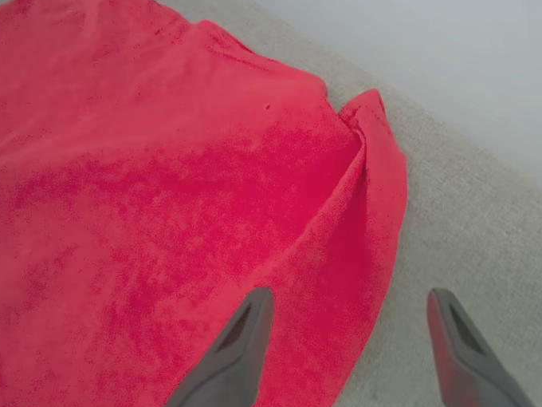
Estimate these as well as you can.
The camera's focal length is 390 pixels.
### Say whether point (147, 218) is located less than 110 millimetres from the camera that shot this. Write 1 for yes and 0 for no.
0

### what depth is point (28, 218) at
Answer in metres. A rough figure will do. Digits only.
0.23

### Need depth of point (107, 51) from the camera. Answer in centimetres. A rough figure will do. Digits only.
29

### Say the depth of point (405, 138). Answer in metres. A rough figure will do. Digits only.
0.25

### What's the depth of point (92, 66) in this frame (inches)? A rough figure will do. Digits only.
11

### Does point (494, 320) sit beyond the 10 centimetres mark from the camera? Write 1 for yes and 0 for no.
1

